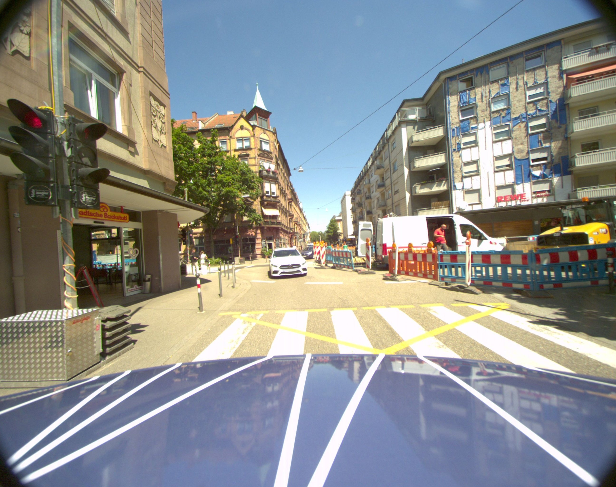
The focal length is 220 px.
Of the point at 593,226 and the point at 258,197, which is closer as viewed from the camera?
the point at 593,226

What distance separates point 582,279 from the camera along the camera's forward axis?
7.00 m

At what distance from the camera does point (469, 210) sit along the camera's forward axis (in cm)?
2077

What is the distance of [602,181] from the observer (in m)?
17.8

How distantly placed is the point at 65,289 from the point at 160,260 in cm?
307

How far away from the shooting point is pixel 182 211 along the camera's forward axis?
741 cm

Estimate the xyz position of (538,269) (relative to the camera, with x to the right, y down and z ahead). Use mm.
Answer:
(5250, 535, 4959)

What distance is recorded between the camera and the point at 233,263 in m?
25.7

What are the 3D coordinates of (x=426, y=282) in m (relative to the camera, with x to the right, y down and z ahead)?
(3.93, 1.21, 7.25)

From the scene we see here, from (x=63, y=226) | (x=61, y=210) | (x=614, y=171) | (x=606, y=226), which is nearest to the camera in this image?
(x=61, y=210)

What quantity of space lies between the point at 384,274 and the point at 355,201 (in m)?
46.8

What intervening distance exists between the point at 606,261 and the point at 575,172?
2078 cm

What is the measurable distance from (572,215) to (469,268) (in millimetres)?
5912

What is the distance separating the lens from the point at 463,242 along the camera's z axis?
31.6ft

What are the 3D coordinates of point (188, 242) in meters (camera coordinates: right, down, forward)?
(-8.39, -0.20, 15.00)

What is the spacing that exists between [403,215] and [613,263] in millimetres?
21896

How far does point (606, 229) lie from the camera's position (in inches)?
275

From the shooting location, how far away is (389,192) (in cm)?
3048

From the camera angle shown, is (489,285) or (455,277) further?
(455,277)

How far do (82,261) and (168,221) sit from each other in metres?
6.09

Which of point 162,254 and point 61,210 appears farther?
point 162,254

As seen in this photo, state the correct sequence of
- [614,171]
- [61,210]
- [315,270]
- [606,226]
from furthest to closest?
1. [614,171]
2. [315,270]
3. [606,226]
4. [61,210]

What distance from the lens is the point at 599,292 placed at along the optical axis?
4.75 m
